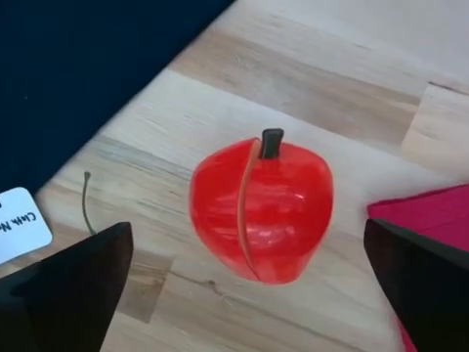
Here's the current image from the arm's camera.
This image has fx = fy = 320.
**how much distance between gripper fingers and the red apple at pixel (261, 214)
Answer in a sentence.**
The straight-line distance between the gripper tips and the red apple at pixel (261, 214) is 8 mm.

